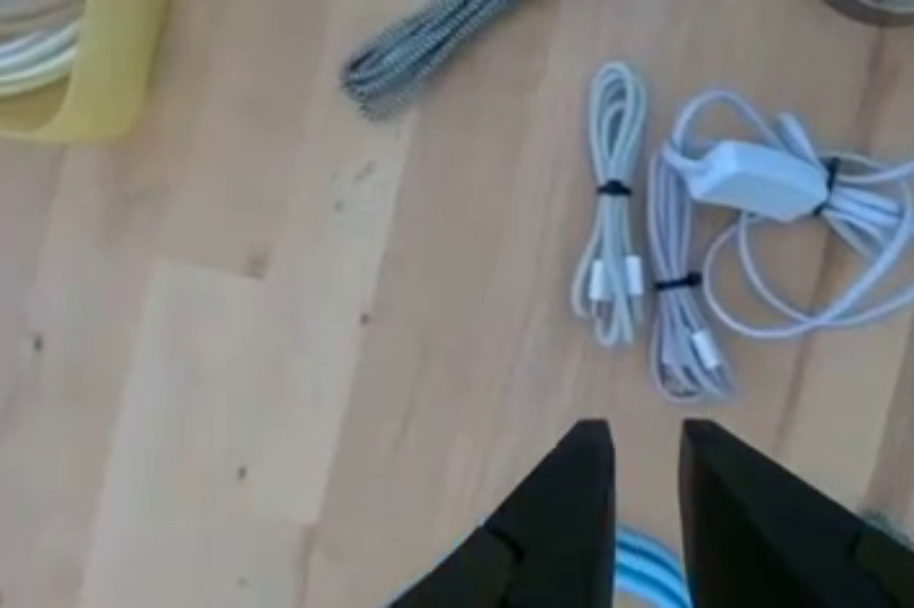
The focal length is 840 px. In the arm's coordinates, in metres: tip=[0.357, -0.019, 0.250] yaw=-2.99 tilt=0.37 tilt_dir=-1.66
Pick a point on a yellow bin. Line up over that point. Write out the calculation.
Yellow bin: pixel (73, 109)
Spot straight below the gripper: (533, 355)
Offset right in the image ~ -0.168 m
Offset up in the image ~ 0.091 m
Image right, in the arm's axes = (cos(yaw), sin(yaw)) = (cos(-2.99), sin(-2.99)) = (-0.989, -0.151)
Image up, in the arm's axes = (-sin(yaw), cos(yaw)) = (0.151, -0.989)
Move = offset right * image right + offset up * image up = -0.168 * (-0.989, -0.151) + 0.091 * (0.151, -0.989) = (0.180, -0.065) m
Target = tip + move = (0.357, -0.019) + (0.180, -0.065) = (0.537, -0.084) m
Length of the move = sqrt(0.180**2 + (-0.065)**2) = 0.191 m
Lined up before moving (within 0.02 m)? 0.191 >= 0.02, so no
